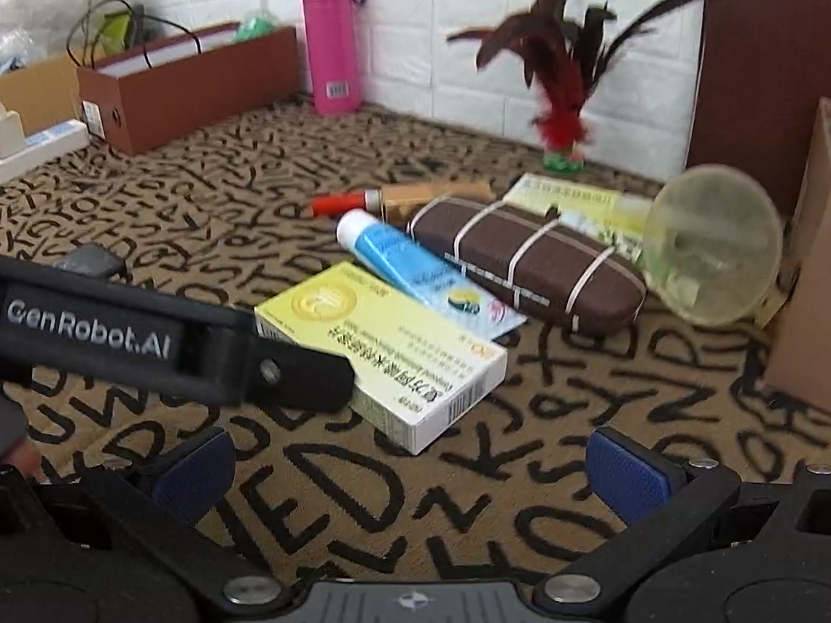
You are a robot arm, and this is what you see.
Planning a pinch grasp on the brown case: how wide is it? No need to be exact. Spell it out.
Fifty-five millimetres
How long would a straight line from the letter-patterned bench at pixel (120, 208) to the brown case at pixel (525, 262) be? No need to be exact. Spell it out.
Three hundred eighty-three millimetres
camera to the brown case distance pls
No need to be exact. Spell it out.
Two hundred ninety-nine millimetres
